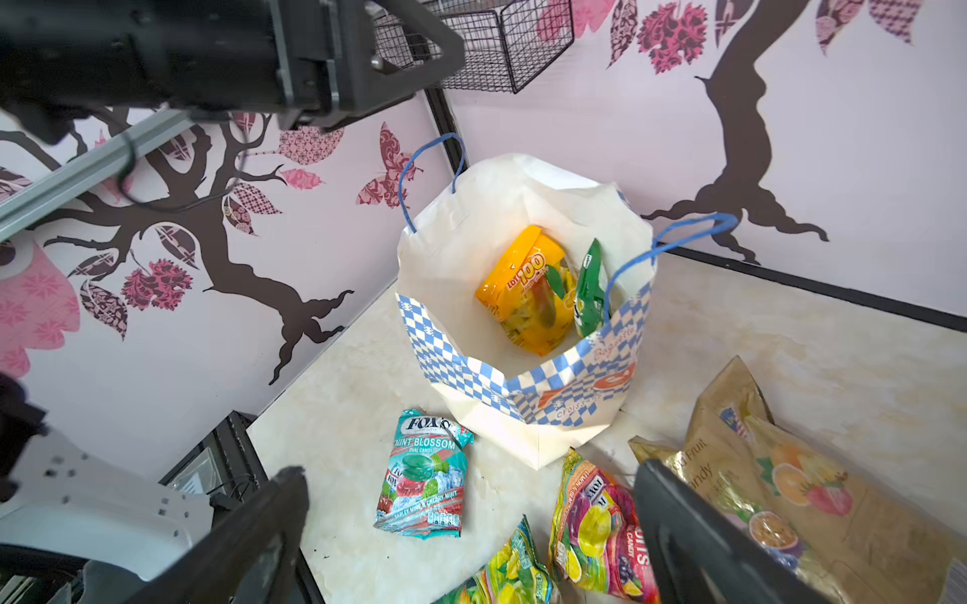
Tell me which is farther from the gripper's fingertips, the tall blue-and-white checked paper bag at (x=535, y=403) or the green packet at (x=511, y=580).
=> the green packet
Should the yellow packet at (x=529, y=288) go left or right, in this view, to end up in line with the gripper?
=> left
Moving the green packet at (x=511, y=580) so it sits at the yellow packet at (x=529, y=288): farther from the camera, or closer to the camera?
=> farther
